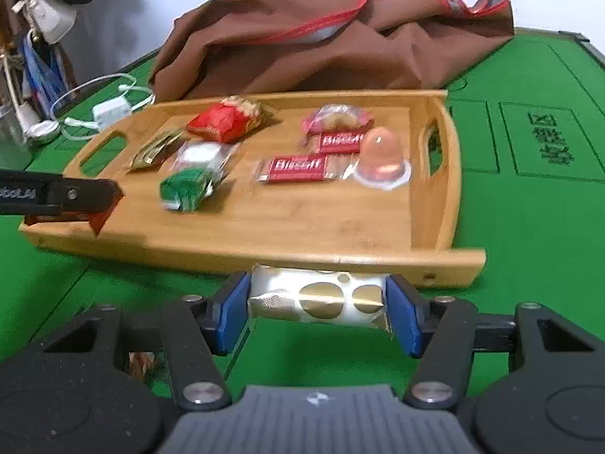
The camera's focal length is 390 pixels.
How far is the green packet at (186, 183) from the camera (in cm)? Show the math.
True size ≈ 3.4 cm
Edges: (186, 168), (186, 211)
Apparent size = 211 − 168 = 43 px
Depth = focal length × true size / apparent size = 390 × 3.4 / 43 = 30.8 cm
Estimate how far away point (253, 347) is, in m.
0.21
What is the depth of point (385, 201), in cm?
28.4
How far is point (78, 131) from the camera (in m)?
0.53
